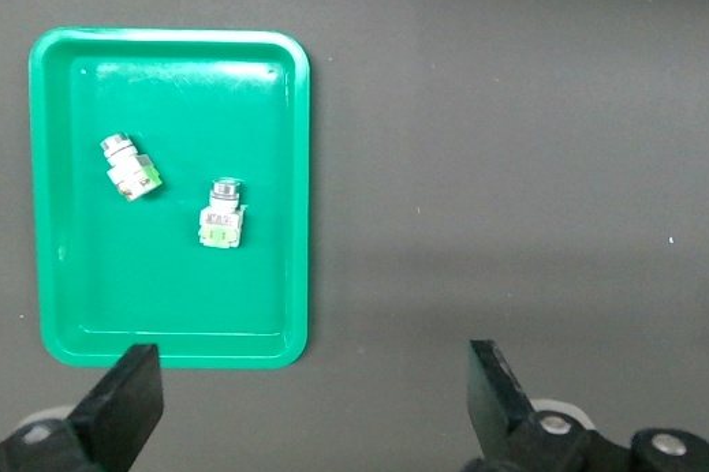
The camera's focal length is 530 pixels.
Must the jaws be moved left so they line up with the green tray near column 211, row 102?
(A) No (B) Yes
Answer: B
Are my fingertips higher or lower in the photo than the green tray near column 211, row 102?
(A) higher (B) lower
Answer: B
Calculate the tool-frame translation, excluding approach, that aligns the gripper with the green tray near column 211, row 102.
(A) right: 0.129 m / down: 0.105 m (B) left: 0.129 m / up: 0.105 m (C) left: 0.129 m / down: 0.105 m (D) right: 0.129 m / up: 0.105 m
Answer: B
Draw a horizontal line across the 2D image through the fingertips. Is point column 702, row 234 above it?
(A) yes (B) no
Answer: A
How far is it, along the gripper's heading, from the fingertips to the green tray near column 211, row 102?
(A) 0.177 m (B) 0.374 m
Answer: B
